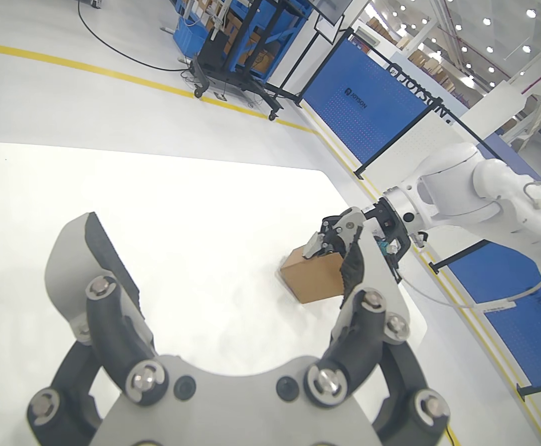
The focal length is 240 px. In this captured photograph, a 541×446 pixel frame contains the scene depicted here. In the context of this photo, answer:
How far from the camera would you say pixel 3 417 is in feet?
0.503

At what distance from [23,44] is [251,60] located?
1918 mm

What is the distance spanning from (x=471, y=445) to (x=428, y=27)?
6.134 m

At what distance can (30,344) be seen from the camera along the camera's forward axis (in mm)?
190

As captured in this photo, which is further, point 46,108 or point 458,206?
point 46,108

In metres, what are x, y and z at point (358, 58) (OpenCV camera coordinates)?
(1.167, -2.174, 3.204)

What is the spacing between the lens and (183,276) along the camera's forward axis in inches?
13.22

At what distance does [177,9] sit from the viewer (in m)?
3.306

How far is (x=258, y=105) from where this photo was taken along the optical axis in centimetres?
278.1

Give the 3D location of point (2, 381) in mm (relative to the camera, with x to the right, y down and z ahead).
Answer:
(-231, 140, 165)

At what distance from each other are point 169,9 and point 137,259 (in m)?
4.541

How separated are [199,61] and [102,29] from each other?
888 millimetres

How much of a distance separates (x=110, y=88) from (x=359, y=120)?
9.624ft

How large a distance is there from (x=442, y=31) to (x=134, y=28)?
5.639 meters

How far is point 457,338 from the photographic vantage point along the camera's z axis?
2.188 metres

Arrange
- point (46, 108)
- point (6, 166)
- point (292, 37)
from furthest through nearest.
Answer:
point (292, 37) > point (46, 108) > point (6, 166)

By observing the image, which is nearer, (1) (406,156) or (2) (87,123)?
(2) (87,123)

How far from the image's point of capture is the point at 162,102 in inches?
65.70

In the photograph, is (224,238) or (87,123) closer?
(224,238)

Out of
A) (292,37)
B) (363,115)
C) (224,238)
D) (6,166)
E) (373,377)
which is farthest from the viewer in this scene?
(363,115)

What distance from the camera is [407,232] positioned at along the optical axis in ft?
1.191

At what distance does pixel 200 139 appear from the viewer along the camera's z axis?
5.506 ft

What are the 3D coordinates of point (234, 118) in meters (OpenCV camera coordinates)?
(-0.331, -0.988, 2.217)
